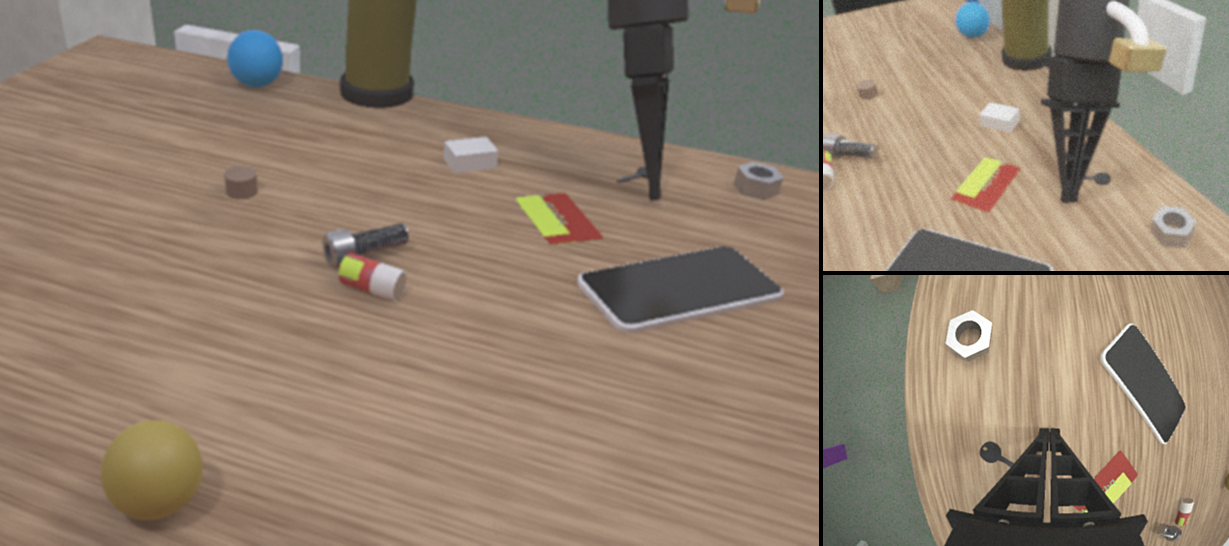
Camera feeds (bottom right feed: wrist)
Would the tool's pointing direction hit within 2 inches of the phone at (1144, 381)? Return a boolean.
False
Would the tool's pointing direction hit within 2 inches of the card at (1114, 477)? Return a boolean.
False
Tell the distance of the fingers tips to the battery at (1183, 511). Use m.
Approximately 0.303 meters.
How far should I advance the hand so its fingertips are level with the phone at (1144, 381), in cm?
Approximately 4.5 centimeters.
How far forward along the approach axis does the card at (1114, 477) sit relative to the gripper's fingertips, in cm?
Approximately 0.8 centimeters.
